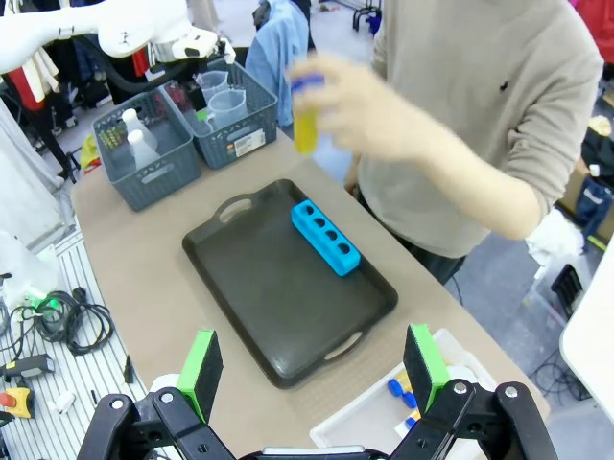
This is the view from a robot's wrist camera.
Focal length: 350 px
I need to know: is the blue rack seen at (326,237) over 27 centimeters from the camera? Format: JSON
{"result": true}
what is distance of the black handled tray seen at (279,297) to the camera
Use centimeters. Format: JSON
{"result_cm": 67.0}
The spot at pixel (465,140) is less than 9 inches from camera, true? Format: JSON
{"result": false}
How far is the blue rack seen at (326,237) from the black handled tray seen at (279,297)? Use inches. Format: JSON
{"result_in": 5.9}
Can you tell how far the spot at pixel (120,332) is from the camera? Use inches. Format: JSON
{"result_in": 25.1}
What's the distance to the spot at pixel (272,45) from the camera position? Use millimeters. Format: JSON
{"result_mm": 1683}
